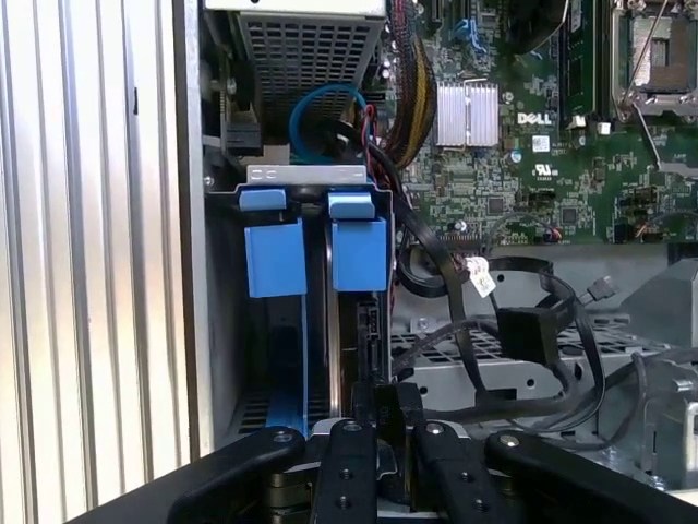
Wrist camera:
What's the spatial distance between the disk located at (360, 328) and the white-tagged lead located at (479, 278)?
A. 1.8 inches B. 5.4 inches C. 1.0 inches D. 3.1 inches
D
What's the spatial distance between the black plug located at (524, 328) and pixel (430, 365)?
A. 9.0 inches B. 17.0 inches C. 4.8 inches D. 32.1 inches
C
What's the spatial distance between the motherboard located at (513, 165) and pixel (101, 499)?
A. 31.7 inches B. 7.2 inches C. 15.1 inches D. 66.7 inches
C
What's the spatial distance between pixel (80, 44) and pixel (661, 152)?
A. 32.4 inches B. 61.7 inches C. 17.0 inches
C
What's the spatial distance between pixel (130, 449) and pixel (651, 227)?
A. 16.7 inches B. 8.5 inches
A
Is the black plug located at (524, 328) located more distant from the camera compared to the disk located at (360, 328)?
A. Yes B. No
B
